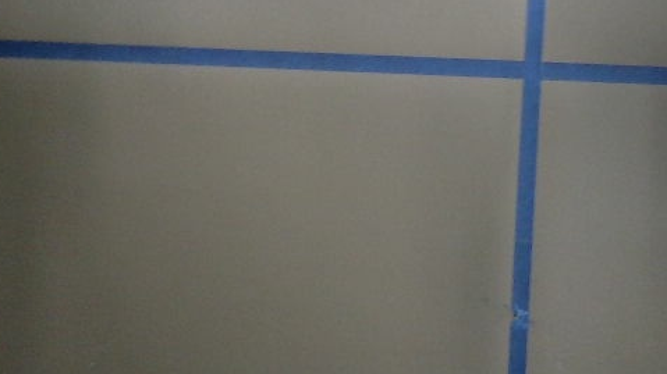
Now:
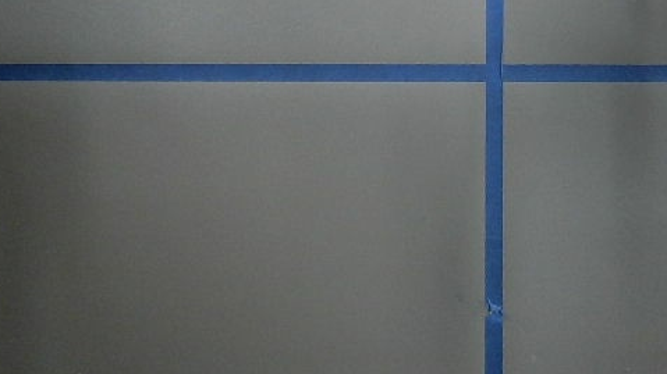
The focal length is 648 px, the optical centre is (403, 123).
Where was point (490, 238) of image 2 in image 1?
[520, 241]
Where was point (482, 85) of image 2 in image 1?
[519, 82]
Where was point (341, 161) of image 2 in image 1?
[369, 155]
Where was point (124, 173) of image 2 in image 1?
[144, 157]
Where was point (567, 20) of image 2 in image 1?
[611, 17]
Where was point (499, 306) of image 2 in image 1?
[525, 311]
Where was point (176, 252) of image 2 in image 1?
[195, 241]
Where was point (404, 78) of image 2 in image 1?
[438, 71]
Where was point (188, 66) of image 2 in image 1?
[214, 49]
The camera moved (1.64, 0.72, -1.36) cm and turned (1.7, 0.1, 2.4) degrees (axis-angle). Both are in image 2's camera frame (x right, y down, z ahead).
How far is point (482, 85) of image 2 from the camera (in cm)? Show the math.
Match in image 1: (519, 82)
Lens distortion: small
Without the rotation = (519, 82) rotated by (-1.7, -0.1, -2.4) degrees = (516, 96)
Shift in x = 516 - 482 = 34 px
Pixels from centre = 516 - 403 = 113 px
Depth = (focal length × move right - pixels from centre × move ahead) / shift = (648 × 1.64 - 113 × (-1.36)) / 34 = (1062.72 - (-153.68)) / 34 = 1216.4 / 34 = 35.8 cm
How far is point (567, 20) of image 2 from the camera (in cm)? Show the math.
Match in image 1: (611, 17)
Lens distortion: small
Without the rotation = (611, 17) rotated by (-1.7, -0.1, -2.4) degrees = (605, 28)
Shift in x = 605 - 567 = 38 px
Pixels from centre = 605 - 403 = 202 px
Depth = (focal length × move right - pixels from centre × move ahead) / shift = (648 × 1.64 - 202 × (-1.36)) / 38 = (1062.72 - (-274.72)) / 38 = 1337.44 / 38 = 35.2 cm
